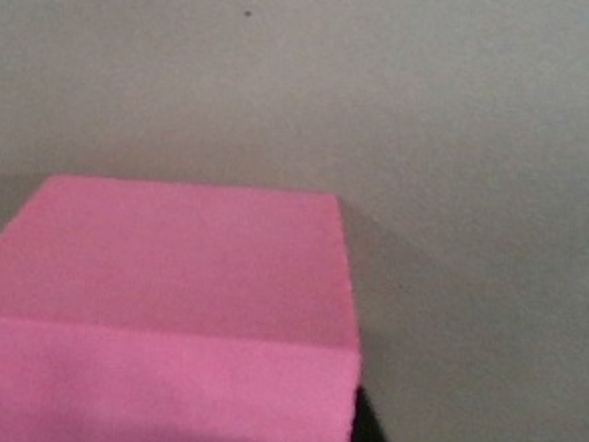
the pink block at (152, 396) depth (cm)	10.7
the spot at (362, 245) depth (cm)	16.3
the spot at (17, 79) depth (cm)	14.8
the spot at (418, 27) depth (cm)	14.6
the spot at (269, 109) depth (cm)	15.2
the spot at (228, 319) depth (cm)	10.9
